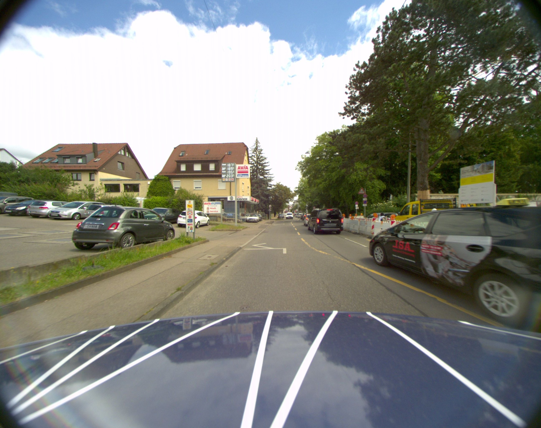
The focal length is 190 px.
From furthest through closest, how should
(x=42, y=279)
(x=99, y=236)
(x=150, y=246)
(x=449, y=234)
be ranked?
(x=150, y=246) → (x=99, y=236) → (x=42, y=279) → (x=449, y=234)

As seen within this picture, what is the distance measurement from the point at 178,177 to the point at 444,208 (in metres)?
31.1

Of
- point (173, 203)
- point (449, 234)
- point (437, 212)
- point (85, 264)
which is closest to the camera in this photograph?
point (449, 234)

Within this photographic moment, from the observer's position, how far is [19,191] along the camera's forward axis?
64.6 feet

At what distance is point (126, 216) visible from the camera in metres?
6.40

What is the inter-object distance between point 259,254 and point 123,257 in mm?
4536

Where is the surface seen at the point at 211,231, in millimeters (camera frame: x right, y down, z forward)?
(-4959, 1212, 15578)

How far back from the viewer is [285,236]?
1360cm

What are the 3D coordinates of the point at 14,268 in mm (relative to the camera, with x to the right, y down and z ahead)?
(-6147, 1237, 4535)

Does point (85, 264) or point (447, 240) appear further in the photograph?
point (85, 264)

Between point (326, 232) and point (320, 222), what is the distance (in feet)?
2.54

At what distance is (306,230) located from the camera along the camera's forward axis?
17.8m

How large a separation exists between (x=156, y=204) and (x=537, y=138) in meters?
50.8

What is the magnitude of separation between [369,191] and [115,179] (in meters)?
37.9

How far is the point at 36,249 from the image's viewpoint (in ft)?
22.6

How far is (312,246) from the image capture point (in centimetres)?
935

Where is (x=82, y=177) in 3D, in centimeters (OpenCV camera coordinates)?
(-2993, -616, 3000)

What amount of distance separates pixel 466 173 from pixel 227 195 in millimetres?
25599

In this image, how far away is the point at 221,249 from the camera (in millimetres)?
8773

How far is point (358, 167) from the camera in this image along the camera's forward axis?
2489cm

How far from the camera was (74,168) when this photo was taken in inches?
1168

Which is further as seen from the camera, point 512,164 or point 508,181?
point 508,181
